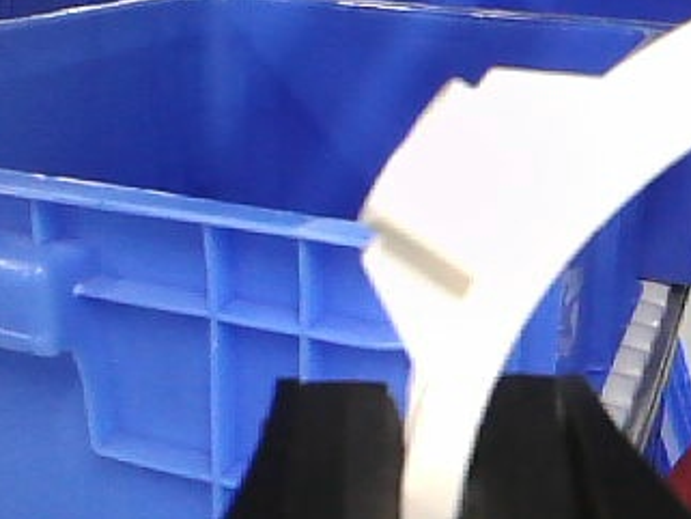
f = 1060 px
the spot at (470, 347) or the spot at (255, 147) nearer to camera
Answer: Closer: the spot at (470, 347)
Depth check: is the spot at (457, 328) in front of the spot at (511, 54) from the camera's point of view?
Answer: Yes.
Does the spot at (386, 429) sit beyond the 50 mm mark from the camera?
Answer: Yes.
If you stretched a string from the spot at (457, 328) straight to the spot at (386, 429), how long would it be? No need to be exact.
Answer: Roughly 12 mm in a straight line.
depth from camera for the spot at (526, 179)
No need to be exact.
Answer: Close to 97 mm.
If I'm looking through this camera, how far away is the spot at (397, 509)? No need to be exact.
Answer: It's about 93 mm away.
